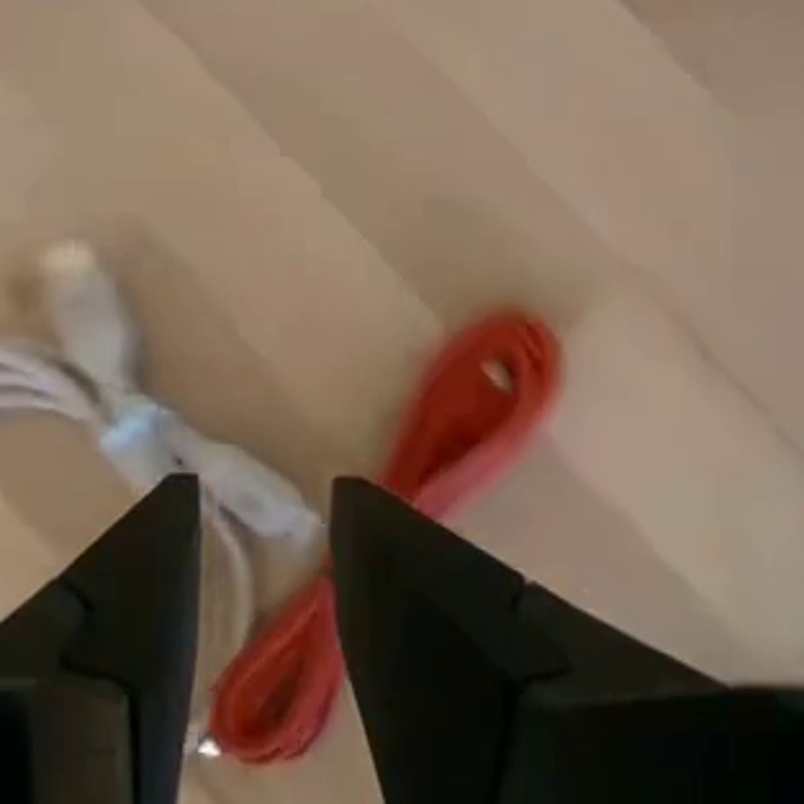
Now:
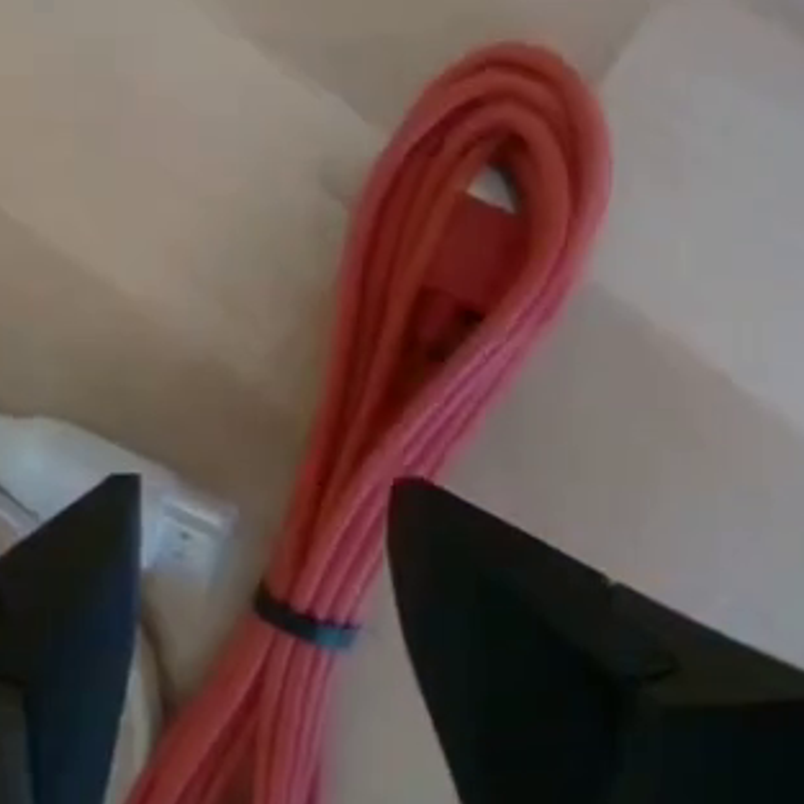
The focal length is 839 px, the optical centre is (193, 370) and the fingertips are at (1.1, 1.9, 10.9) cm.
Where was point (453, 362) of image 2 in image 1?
[461, 461]
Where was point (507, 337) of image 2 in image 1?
[490, 454]
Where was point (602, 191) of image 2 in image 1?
[557, 391]
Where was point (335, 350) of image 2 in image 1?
[398, 441]
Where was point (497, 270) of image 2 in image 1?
[493, 418]
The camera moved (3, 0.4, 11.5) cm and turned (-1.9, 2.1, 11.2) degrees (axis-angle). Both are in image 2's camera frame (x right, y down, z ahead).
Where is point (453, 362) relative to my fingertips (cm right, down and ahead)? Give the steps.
Match in image 1: (461, 461)
Lens distortion: small, but there's too little parallax to triangulate reliably
Estimated depth: about 11.8 cm
Right of the camera = (x - centre x) * depth / focal length = (453 - 193) * 11.8 / 839 = 3.7 cm
Down from the camera = (y - centre y) * depth / focal length = (362 - 370) * 11.8 / 839 = -0.1 cm
From the fingertips = (right, down, depth) - fingertips = (3.7, -0.1, 11.8) - (1.1, 1.9, 10.9) = (2.6, -2.0, 0.9) cm
Is that point where the fingertips would close? no
